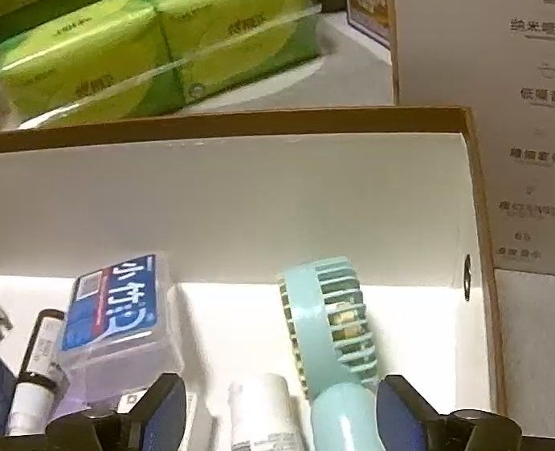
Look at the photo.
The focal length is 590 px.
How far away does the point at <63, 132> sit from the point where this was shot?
11.3 inches
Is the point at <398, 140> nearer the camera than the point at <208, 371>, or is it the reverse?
the point at <398, 140>
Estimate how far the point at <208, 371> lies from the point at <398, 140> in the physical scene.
6.0 inches
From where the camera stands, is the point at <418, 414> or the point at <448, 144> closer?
the point at <418, 414>
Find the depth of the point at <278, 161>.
10.8 inches
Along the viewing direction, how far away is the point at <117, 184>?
11.8 inches
